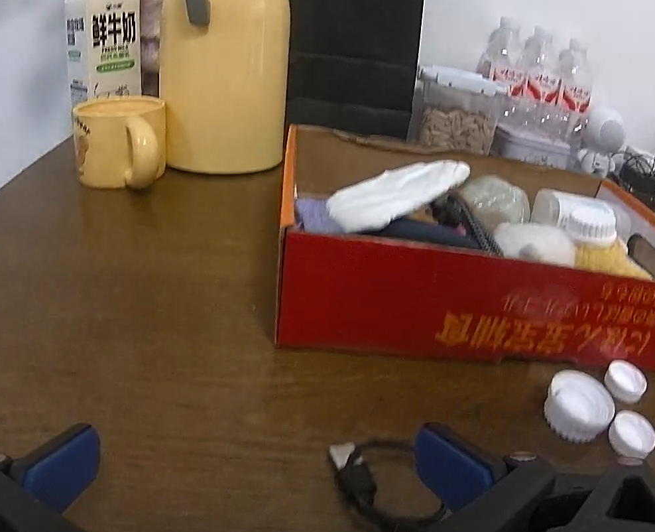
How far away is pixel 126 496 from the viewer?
169mm

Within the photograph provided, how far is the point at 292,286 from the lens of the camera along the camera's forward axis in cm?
24.3

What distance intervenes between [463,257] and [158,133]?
1.133 ft

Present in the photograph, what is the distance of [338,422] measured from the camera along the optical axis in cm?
22.4

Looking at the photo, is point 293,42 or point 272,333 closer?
point 272,333

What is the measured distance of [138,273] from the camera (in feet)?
1.037

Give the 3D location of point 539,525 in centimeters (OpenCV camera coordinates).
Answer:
(4.5, 5.0, 8.3)

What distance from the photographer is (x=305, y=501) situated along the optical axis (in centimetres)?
18.2

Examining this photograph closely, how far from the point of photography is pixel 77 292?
288 mm

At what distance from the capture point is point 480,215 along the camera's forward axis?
1.259 feet

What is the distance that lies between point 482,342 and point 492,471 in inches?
6.86

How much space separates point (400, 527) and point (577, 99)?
0.726 metres

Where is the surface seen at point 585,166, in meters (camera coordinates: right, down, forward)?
(0.439, -0.173, 0.747)

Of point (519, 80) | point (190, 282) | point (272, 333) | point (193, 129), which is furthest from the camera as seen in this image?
point (519, 80)

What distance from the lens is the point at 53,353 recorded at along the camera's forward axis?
0.234 m

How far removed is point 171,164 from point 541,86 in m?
0.553

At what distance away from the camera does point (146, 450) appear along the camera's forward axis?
19.1 cm

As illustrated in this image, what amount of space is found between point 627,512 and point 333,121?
59.7 centimetres

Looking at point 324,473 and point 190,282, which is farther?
point 190,282

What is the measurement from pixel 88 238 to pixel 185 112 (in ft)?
0.602

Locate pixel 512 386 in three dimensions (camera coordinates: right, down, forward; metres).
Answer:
(0.106, 0.065, 0.261)

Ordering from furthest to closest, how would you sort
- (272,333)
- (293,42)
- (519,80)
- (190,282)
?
1. (519,80)
2. (293,42)
3. (190,282)
4. (272,333)
